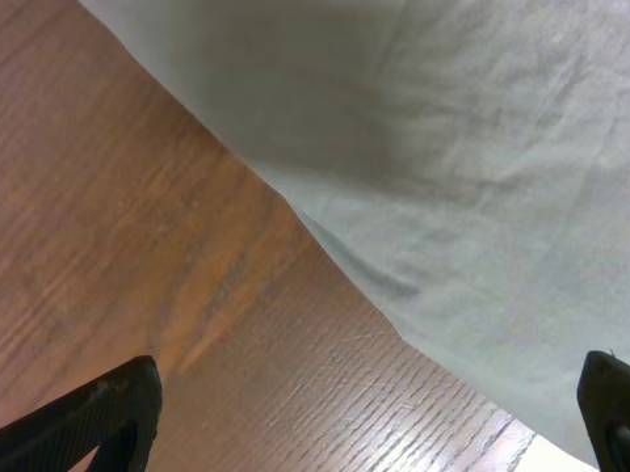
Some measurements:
In tool terms, how much left/right and up/down until the tool tip points at the grey cloth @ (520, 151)? -> Jog 2.6 inches to the right and 1.1 inches up.
Would the gripper still be short of the grey cloth after advancing 8.2 inches in the direction it points? Reply YES or NO. -> NO
